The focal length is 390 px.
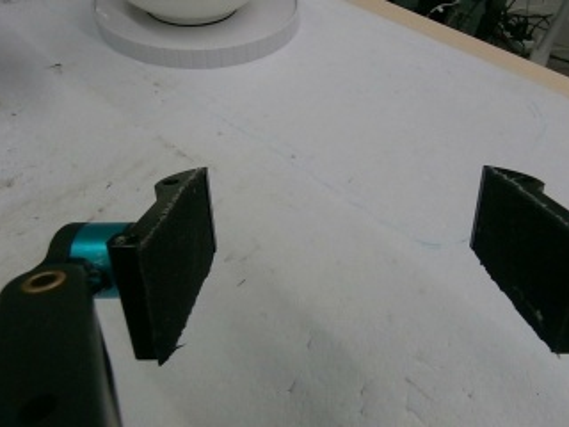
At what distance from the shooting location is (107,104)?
26.1 cm

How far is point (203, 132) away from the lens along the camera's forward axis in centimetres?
24.6

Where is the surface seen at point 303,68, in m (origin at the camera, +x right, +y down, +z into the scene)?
(0.015, -0.110, 0.294)

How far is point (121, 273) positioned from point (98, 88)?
237 millimetres

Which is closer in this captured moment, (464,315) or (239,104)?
(464,315)

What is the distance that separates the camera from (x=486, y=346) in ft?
0.54

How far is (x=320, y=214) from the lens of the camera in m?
0.21

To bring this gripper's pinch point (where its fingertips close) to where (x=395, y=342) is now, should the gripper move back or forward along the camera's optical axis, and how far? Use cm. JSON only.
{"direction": "forward", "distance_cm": 5.3}

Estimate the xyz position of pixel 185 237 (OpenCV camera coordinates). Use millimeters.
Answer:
(-24, 6, 97)

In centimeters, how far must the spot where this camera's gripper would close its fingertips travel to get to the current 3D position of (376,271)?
8.3

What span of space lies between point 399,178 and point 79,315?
7.64 inches

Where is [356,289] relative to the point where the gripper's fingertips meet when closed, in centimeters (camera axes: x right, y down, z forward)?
(1.7, 2.9, 6.9)

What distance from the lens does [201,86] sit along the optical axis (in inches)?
10.86

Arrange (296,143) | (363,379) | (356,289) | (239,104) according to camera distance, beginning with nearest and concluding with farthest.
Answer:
(363,379), (356,289), (296,143), (239,104)

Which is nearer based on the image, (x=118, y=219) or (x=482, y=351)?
(x=482, y=351)

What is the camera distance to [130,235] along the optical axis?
0.08m

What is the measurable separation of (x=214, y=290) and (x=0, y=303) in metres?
0.12

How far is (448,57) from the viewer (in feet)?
1.02

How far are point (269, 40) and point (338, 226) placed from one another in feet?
0.58

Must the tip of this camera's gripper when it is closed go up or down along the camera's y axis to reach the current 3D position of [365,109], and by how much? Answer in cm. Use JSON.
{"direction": "up", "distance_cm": 7.9}

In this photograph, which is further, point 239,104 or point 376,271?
point 239,104

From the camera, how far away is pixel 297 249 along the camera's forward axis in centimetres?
19.3

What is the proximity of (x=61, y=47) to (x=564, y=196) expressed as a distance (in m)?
0.36

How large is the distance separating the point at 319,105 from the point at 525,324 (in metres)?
0.18

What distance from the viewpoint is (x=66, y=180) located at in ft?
0.72

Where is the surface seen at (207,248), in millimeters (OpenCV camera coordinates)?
(-22, 10, 115)

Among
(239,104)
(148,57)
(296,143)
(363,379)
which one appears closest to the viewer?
(363,379)
